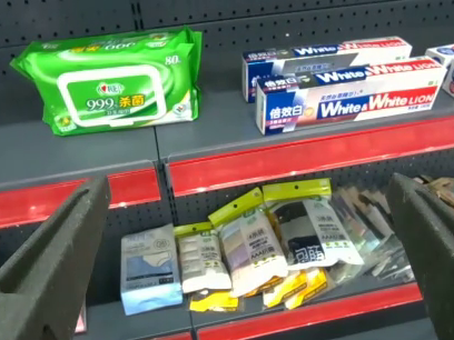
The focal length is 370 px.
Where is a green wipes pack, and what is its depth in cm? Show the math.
Pixel: (114, 79)
Endpoints: (39, 90), (197, 74)
Span in pixels = √((197 − 39)² + (90 − 74)²) = 159 px
True span ≈ 18.2 cm
Depth = focal length × true span ÷ span in pixels = 370 × 18.2 ÷ 159 = 42.4 cm
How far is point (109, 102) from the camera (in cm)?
43.8
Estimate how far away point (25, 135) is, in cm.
48.4
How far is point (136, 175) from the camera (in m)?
0.417
